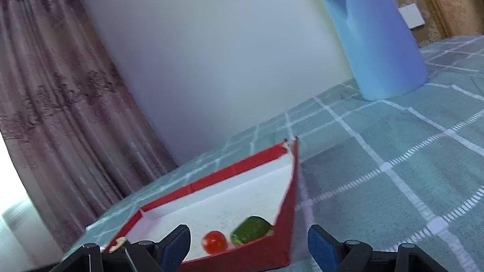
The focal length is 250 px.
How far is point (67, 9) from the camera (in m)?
1.048
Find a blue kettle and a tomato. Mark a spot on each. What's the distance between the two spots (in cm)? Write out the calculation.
Blue kettle: pixel (381, 49), depth ≈ 35.0 cm
Tomato: pixel (213, 243), depth ≈ 24.5 cm
Offset across the image ≈ 37.7 cm
Depth offset = 35.0 - 24.5 = 10.5 cm
Distance = √(offset across the image² + depth offset²) = √(37.7² + 10.5²) = 39.1 cm
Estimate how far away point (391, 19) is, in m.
0.325
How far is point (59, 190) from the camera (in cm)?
93.5
